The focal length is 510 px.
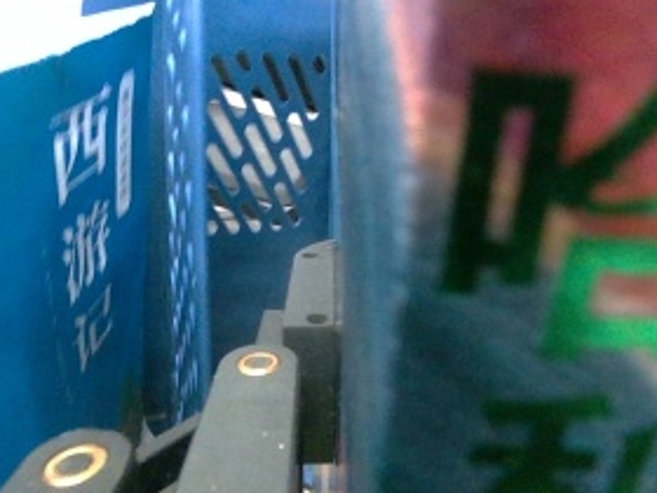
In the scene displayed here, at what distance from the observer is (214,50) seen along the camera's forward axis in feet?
0.667

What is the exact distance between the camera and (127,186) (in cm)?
16.7

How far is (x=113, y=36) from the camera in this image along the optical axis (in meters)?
0.133

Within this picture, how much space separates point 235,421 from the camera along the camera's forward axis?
6.9 cm

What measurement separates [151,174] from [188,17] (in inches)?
3.57

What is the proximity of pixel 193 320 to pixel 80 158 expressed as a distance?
0.168ft

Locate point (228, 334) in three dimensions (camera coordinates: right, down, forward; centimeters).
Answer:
(-5.7, 5.0, 29.1)

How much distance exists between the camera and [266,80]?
0.700 ft

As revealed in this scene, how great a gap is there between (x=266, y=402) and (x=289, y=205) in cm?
18.3

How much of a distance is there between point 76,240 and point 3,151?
0.145 ft

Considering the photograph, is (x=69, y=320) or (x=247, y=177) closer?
(x=69, y=320)

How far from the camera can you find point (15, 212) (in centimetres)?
10.9

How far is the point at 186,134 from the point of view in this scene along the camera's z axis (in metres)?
0.127

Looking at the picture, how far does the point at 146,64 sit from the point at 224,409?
0.412 feet

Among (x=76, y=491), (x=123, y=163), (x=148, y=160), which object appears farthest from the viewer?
(x=148, y=160)

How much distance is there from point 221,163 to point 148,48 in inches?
2.95

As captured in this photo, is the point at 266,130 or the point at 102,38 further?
the point at 266,130

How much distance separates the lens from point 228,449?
0.208 feet

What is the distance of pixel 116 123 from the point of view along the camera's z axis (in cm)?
14.4

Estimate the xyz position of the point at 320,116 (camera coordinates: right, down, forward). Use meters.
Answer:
(-0.004, -0.058, 0.226)

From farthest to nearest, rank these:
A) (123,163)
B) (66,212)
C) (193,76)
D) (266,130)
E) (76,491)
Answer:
1. (266,130)
2. (123,163)
3. (66,212)
4. (193,76)
5. (76,491)

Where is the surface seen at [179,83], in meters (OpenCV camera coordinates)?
(-0.036, -0.039, 0.123)

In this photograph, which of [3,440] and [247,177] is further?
[247,177]
